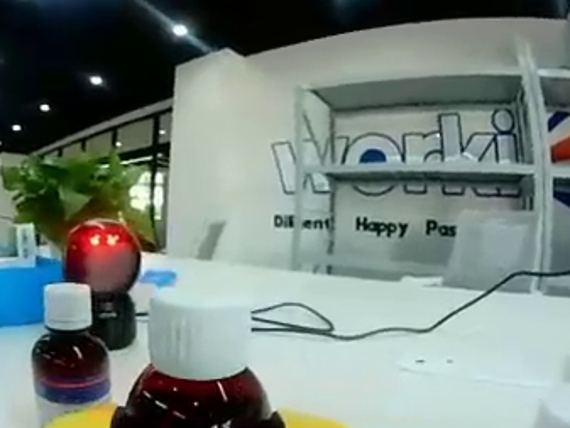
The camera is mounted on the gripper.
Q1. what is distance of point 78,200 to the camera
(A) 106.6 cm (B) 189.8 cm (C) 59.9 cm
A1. (C)

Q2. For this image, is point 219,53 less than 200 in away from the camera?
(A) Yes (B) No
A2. (A)

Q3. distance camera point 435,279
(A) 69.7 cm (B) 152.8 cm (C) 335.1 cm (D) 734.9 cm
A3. (B)

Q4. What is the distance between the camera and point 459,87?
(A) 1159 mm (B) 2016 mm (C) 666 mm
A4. (B)

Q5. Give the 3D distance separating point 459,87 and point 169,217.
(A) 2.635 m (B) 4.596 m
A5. (A)

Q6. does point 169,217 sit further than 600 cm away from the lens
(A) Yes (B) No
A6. (B)

